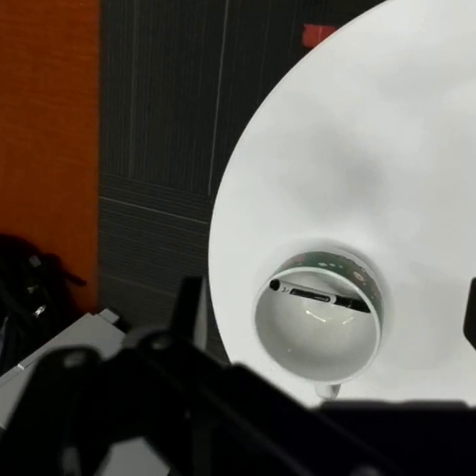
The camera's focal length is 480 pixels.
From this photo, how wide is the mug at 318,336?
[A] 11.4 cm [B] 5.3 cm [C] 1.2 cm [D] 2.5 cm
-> [A] 11.4 cm
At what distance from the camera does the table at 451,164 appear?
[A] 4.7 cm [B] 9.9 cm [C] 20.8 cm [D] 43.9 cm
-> [D] 43.9 cm
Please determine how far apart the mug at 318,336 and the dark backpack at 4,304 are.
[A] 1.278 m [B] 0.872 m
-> [A] 1.278 m
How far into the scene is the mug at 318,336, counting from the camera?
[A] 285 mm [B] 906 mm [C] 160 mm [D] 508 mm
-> [D] 508 mm
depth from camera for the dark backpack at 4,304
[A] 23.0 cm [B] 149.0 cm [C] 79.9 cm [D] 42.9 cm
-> [B] 149.0 cm
